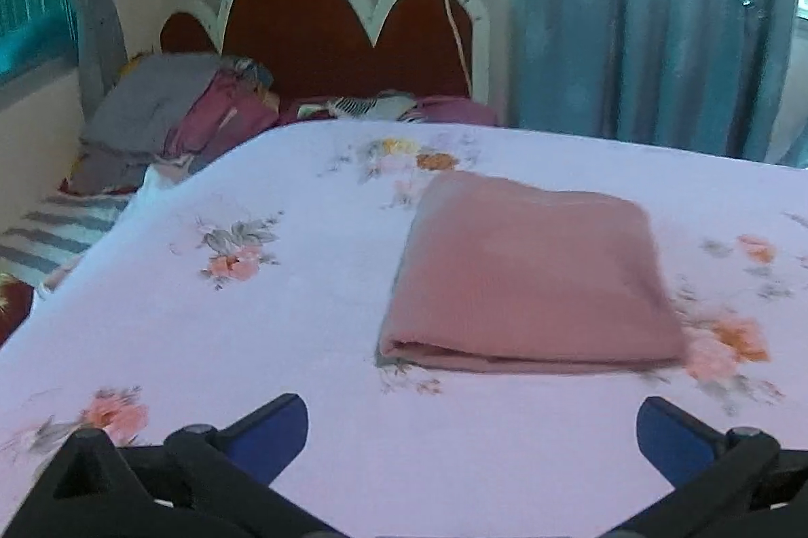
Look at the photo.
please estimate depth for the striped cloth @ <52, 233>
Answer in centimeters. About 104.7 centimeters
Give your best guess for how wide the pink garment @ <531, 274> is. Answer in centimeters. About 22.6 centimeters
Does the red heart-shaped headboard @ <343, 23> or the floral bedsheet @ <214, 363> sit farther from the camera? The red heart-shaped headboard
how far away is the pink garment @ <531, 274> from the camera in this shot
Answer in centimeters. About 41.0 centimeters
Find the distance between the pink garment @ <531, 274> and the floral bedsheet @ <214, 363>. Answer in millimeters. About 266 millimeters
